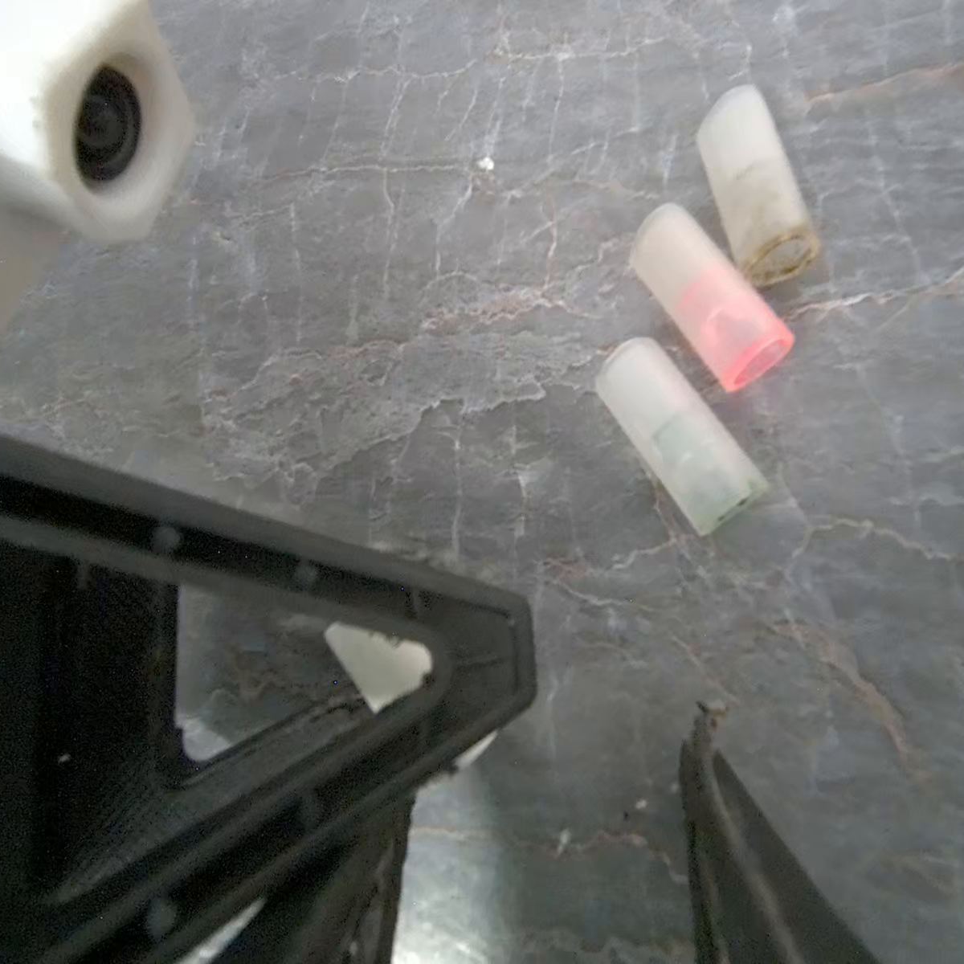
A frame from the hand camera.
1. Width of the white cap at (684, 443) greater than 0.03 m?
no
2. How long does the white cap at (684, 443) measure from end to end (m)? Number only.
0.036
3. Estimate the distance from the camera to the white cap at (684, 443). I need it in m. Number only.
0.099
